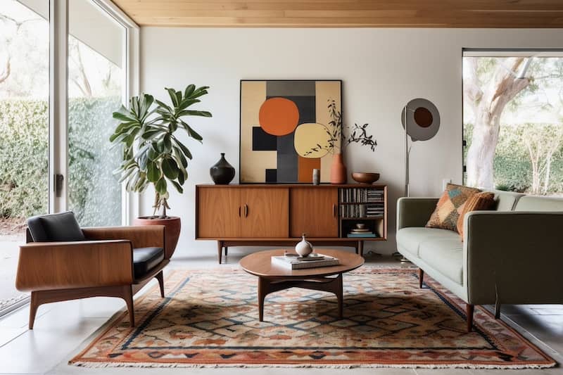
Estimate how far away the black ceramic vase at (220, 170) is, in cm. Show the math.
Edge pixels: (223, 152), (222, 184)
True span ≈ 35.2 cm
Span in the image = √((223 - 222)² + (184 - 152)²) = 32 px
Focal length ≈ 420 px
Distance = focal length × true span / span in the image = 420 × 35.2 / 32 = 462.0 cm
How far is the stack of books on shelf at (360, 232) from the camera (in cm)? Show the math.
Edge pixels: (347, 235), (376, 234)
True span ≈ 30.8 cm
Span in the image = √((376 - 347)² + (235 - 234)²) = 29 px
Distance = focal length × true span / span in the image = 420 × 30.8 / 29 = 446.1 cm
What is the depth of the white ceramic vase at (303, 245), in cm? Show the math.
Edge pixels: (302, 235), (312, 251)
True span ≈ 12.4 cm
Span in the image = √((312 - 302)² + (251 - 235)²) = 19 px
Distance = focal length × true span / span in the image = 420 × 12.4 / 19 = 274.1 cm
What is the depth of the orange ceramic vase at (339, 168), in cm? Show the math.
Edge pixels: (339, 152), (338, 184)
True span ≈ 35.5 cm
Span in the image = √((339 - 338)² + (184 - 152)²) = 32 px
Distance = focal length × true span / span in the image = 420 × 35.5 / 32 = 465.9 cm
